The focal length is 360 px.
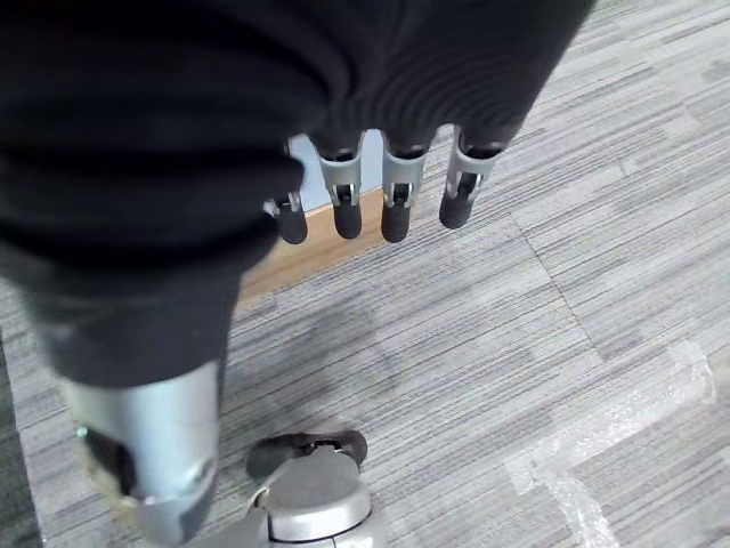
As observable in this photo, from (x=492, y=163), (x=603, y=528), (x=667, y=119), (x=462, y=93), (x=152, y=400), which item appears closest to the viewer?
(x=152, y=400)

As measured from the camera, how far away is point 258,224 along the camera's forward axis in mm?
69

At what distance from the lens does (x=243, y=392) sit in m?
0.581

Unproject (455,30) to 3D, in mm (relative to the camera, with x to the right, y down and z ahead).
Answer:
(20, -48, 66)

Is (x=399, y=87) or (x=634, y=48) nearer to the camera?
(x=399, y=87)

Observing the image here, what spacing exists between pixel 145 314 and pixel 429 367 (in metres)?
0.553

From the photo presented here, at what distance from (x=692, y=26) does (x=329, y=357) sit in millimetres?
941

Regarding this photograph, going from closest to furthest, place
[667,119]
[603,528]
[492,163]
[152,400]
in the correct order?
[152,400], [492,163], [603,528], [667,119]

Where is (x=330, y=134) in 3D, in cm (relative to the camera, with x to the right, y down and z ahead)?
(-0.4, -4.3, 9.8)

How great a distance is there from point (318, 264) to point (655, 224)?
1.839 ft

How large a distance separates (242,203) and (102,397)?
4.1cm

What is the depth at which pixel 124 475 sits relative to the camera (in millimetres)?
73

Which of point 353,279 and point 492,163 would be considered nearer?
point 492,163

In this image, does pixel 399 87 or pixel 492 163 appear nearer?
pixel 399 87

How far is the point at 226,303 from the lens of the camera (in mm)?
71

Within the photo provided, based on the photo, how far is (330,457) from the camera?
1.195ft

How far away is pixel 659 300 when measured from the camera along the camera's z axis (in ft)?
1.878

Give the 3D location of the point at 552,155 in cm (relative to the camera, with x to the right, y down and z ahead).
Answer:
(36.2, -24.1, 63.8)

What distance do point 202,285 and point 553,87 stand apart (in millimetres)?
823

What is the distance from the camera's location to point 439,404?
0.560 meters

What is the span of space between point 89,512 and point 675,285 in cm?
97.0

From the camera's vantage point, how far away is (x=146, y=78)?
0.143 ft

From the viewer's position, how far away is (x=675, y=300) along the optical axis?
22.47 inches
